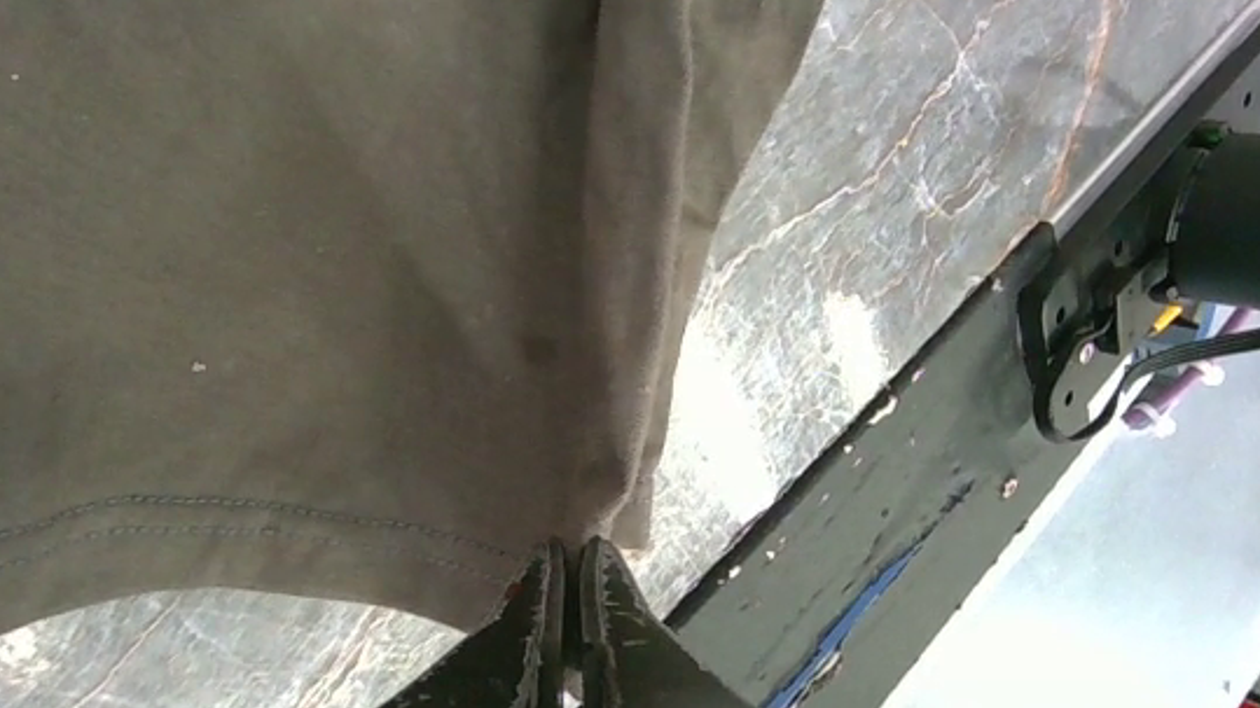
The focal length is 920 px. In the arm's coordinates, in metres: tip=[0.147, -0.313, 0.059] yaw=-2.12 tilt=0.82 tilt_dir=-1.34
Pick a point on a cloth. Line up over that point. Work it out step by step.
Cloth: at (272, 218)
Going straight down, the gripper lands at: (445, 489)
Error right in the picture: about -0.027 m
Error up in the picture: about 0.053 m
Picture right, in the arm's axes = (cos(yaw), sin(yaw)) = (cos(-2.12), sin(-2.12)) = (-0.522, -0.853)
Picture up, in the arm's axes = (-sin(yaw), cos(yaw)) = (0.853, -0.522)
Move = error right * picture right + error up * picture up = -0.027 * (-0.522, -0.853) + 0.053 * (0.853, -0.522) = (0.059, -0.005) m
Target = tip + move = (0.147, -0.313) + (0.059, -0.005) = (0.206, -0.318) m
Length of the move = sqrt(0.059^2 + (-0.005)^2) = 0.059 m
Lined up before the move (within 0.02 m)? 0.059 >= 0.02, so no
